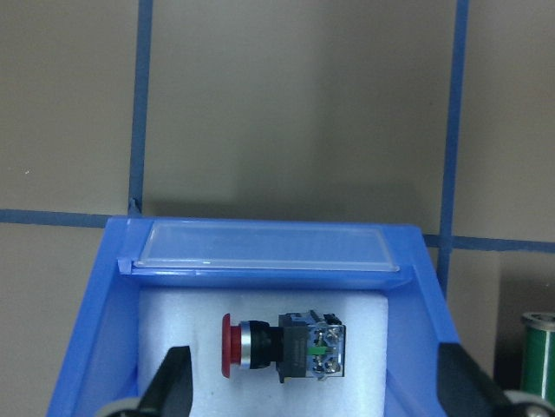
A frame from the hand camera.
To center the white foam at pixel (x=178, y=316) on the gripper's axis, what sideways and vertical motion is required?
81 mm left, 26 mm down
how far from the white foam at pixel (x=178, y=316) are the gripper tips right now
135 mm
